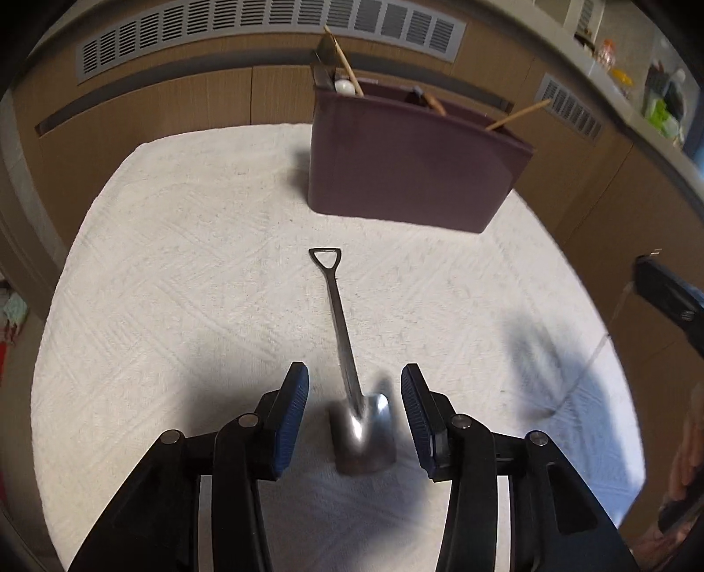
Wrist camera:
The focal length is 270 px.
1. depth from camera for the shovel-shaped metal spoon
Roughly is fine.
About 16 cm.
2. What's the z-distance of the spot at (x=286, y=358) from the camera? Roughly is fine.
Around 15 cm.
